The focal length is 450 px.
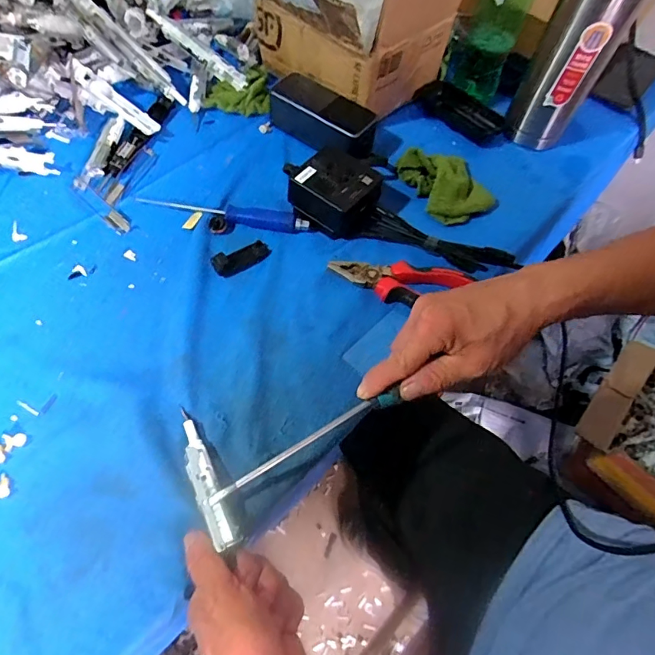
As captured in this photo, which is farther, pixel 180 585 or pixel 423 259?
pixel 423 259

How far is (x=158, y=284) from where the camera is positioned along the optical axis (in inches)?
17.54

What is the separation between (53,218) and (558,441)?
1.057 meters

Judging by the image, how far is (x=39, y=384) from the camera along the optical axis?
0.392m

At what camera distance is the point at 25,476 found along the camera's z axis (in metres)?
0.357

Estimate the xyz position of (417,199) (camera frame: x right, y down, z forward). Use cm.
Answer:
(10.5, -14.8, 52.4)

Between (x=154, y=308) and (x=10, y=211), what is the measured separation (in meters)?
0.207

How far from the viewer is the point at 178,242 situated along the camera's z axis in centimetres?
47.2

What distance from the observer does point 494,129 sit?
589 millimetres

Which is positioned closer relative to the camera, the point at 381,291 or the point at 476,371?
the point at 476,371

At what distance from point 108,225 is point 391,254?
0.303 m

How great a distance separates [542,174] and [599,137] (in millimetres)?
121

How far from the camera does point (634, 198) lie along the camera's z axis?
845 mm

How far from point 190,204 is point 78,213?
117 millimetres

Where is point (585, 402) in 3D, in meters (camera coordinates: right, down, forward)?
(0.574, 0.166, 1.006)

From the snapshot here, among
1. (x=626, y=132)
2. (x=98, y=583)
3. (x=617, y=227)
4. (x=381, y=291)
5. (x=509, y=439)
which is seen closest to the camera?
(x=98, y=583)

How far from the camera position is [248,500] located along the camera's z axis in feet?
1.166

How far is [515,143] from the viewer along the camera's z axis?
583mm

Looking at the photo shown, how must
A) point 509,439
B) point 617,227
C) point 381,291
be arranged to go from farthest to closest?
point 509,439 → point 617,227 → point 381,291

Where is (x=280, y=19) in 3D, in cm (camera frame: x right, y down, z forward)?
(-5.6, -36.6, 53.8)

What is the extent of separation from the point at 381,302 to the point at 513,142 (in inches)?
12.33

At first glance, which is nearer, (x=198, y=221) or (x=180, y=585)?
(x=180, y=585)

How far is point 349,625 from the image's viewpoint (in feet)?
2.819
